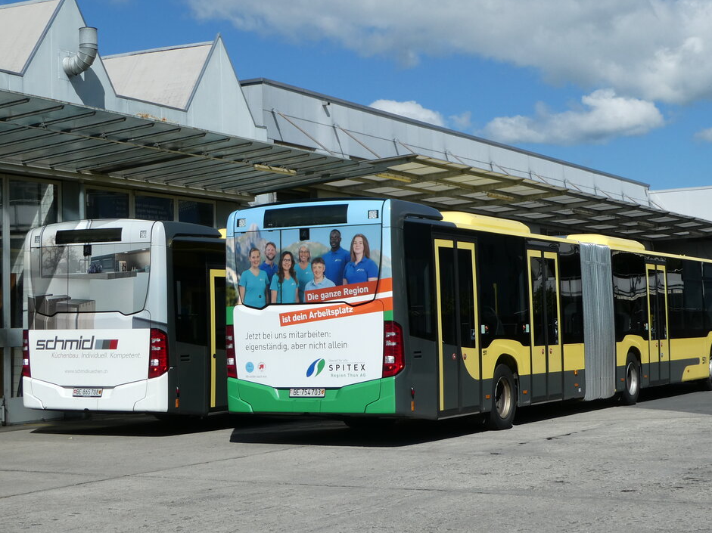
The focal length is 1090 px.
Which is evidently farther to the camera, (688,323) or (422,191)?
(422,191)

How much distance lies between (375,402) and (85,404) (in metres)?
4.49

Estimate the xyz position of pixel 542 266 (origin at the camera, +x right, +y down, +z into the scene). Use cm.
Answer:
(290, 0, 1694)

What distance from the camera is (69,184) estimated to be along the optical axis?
19.4 meters

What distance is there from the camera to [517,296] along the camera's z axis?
52.2 ft

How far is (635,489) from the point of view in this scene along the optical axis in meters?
9.26

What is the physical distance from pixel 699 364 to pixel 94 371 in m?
14.2

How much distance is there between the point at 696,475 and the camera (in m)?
10.0

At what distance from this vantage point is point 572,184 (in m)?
41.6

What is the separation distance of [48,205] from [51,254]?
3.95m

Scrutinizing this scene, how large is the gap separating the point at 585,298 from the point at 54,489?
425 inches

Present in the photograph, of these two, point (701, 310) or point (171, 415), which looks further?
point (701, 310)

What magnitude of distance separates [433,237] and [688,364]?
454 inches

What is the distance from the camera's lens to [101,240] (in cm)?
1515

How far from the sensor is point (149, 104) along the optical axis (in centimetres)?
2131

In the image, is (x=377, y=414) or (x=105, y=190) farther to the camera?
(x=105, y=190)

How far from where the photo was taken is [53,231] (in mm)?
15463

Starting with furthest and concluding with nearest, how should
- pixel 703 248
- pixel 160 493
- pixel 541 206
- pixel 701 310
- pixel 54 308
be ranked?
pixel 703 248, pixel 541 206, pixel 701 310, pixel 54 308, pixel 160 493

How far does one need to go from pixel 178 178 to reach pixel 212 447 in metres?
8.29

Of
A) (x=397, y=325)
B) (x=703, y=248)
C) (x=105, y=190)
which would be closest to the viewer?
(x=397, y=325)

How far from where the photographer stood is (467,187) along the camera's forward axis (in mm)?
26319

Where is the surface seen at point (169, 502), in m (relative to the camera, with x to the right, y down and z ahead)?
(-1.54, 1.95, 9.03)

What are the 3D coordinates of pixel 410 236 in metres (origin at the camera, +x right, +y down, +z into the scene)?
(0.67, -0.37, 13.39)
